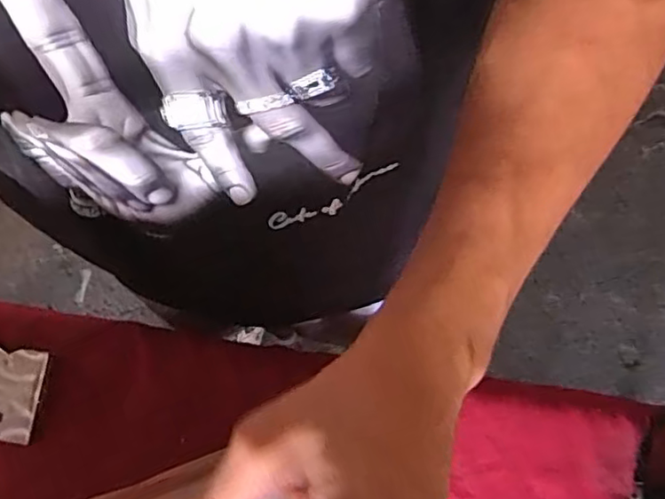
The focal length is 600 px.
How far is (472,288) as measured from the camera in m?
0.221

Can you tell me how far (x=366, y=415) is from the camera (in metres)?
0.196

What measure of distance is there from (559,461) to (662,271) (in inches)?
38.08

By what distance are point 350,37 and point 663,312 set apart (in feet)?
4.195

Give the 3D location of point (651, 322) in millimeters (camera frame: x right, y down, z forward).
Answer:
(673, 156, 1263)

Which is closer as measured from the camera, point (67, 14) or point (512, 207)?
point (67, 14)

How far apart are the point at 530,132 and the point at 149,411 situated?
418mm

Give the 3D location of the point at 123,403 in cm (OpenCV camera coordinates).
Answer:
(-18.4, 13.6, 51.8)

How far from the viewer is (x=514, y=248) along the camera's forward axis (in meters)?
0.225

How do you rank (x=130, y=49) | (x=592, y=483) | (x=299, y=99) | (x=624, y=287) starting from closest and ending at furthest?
(x=130, y=49) → (x=299, y=99) → (x=592, y=483) → (x=624, y=287)

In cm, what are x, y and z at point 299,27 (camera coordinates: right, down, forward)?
(-1.1, -7.4, 20.4)

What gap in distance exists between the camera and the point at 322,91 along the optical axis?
0.236 meters

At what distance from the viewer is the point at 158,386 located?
52.9 cm

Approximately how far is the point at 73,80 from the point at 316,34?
92 millimetres

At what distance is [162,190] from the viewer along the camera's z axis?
0.287 meters

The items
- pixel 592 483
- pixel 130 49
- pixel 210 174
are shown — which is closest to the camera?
pixel 130 49

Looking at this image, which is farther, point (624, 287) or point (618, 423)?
point (624, 287)

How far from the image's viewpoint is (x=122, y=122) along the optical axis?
0.244m

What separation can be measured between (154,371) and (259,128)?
347mm

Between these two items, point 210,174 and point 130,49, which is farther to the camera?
point 210,174

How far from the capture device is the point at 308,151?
0.905 feet

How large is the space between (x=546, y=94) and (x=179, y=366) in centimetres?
41.4

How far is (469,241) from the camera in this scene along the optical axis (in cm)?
21.8
